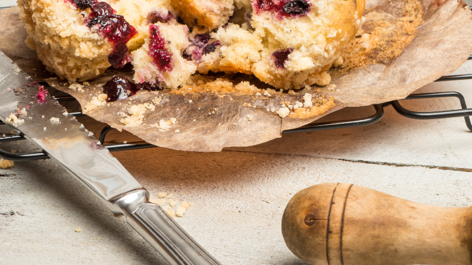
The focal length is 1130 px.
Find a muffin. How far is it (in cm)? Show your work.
Position in the image: (191, 3)
Edges: (22, 6), (363, 1)
Span in pixels = √((363 − 22)² + (6 − 1)²) = 341 px
Actual span ≈ 12.1 cm
Distance = focal length × actual span / span in pixels = 1130 × 12.1 / 341 = 40.1 cm
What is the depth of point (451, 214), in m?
0.34
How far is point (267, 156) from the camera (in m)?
0.39
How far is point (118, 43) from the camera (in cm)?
39.5
